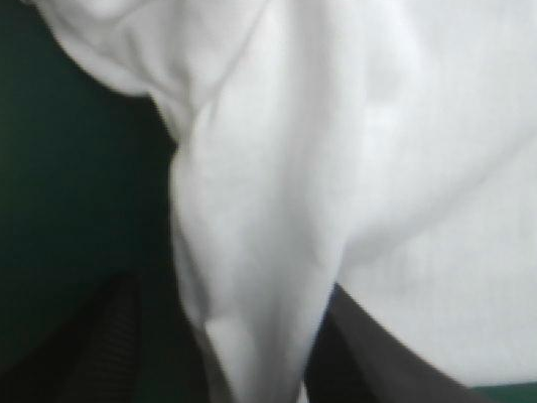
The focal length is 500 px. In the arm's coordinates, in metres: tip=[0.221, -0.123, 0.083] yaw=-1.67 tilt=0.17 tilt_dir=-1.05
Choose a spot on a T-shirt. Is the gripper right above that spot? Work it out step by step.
T-shirt: pixel (384, 112)
Where the gripper would land: (226, 308)
Offset right in the image ≈ 0.036 m
Offset up in the image ≈ 0.046 m
Image right, in the arm's axes = (cos(yaw), sin(yaw)) = (cos(-1.67), sin(-1.67)) = (-0.099, -0.995)
Image up, in the arm's axes = (-sin(yaw), cos(yaw)) = (0.995, -0.099)
Move = offset right × image right + offset up × image up = 0.036 × (-0.099, -0.995) + 0.046 × (0.995, -0.099) = (0.042, -0.040) m
New position = tip + move = (0.221, -0.123) + (0.042, -0.040) = (0.263, -0.163) m
Length of the move = √(0.042² + (-0.040)²) = 0.058 m
Lined up (within 0.02 m)? 0.058 ≥ 0.02, so no
